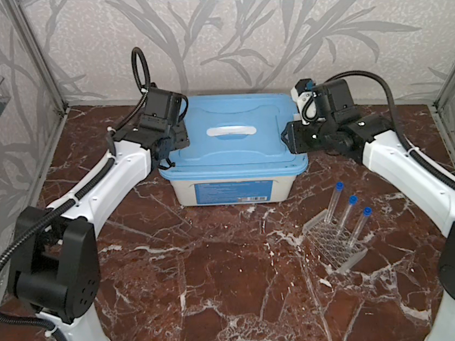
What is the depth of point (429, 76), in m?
1.211
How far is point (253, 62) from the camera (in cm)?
117.5
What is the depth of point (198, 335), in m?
0.816
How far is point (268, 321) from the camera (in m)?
0.837
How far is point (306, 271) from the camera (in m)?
0.904
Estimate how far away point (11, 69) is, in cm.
102.6
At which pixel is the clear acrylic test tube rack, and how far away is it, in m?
(339, 251), 0.907 m
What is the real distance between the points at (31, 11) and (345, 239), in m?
0.964
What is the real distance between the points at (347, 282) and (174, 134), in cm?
50.3
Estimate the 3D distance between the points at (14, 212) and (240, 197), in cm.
59.2
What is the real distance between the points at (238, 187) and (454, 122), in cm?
75.4
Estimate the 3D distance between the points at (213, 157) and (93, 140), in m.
0.450
